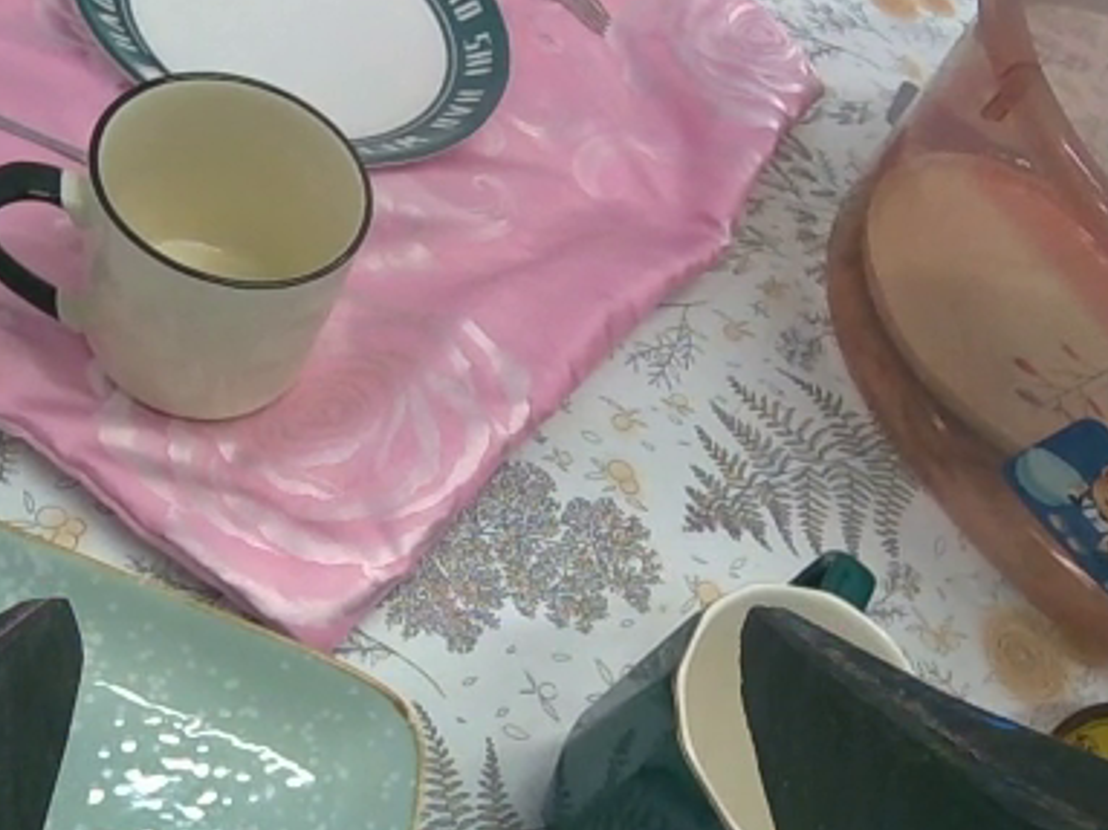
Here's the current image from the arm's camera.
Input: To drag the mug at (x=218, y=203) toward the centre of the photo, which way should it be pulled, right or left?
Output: Right
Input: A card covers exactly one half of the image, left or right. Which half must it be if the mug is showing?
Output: Right
